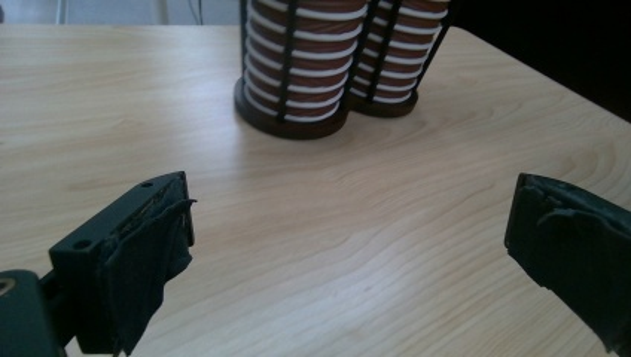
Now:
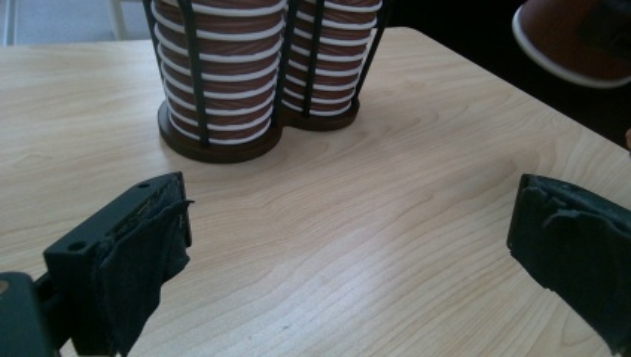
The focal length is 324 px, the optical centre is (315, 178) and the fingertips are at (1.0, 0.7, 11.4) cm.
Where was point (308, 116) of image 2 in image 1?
[371, 103]
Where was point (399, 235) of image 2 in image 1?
[465, 217]
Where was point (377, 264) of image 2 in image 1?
[447, 240]
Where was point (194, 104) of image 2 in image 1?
[278, 81]
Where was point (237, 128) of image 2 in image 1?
[313, 106]
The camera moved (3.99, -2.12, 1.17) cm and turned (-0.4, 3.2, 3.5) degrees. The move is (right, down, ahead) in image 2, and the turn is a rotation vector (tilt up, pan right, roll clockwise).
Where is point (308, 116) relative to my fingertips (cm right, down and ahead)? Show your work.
In image 1: (371, 103)
Lens distortion: small
With the camera's turn undone = (371, 103) rotated by (0.4, -3.2, -3.5) degrees = (348, 98)
Shift in x = 348 - 308 = 40 px
Pixels from centre = 348 - 315 = 33 px
Depth = (focal length * move right - pixels from centre * move ahead) / shift = (324 * 3.99 - 33 * 1.17) / 40 = (1292.76 - 38.61) / 40 = 1254.15 / 40 = 31.4 cm
Right of the camera = (x - centre x) * depth / focal length = (308 - 315) * 31.4 / 324 = -0.7 cm
Down from the camera = (y - centre y) * depth / focal length = (116 - 178) * 31.4 / 324 = -6.0 cm
From the fingertips = (right, down, depth) - fingertips = (-0.7, -6.0, 31.4) - (1.0, 0.7, 11.4) = (-1.7, -6.7, 20.0) cm
Between the fingers? no
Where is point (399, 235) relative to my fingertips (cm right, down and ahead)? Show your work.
In image 1: (465, 217)
Lens distortion: small
With the camera's turn undone = (465, 217) rotated by (0.4, -3.2, -3.5) degrees = (445, 205)
Shift in x = 445 - 399 = 46 px
Pixels from centre = 445 - 315 = 130 px
Depth = (focal length * move right - pixels from centre * move ahead) / shift = (324 * 3.99 - 130 * 1.17) / 46 = (1292.76 - 152.1) / 46 = 1140.66 / 46 = 24.8 cm
Right of the camera = (x - centre x) * depth / focal length = (399 - 315) * 24.8 / 324 = 6.4 cm
Down from the camera = (y - centre y) * depth / focal length = (235 - 178) * 24.8 / 324 = 4.4 cm
From the fingertips = (right, down, depth) - fingertips = (6.4, 4.4, 24.8) - (1.0, 0.7, 11.4) = (5.4, 3.7, 13.4) cm
Between the fingers? no
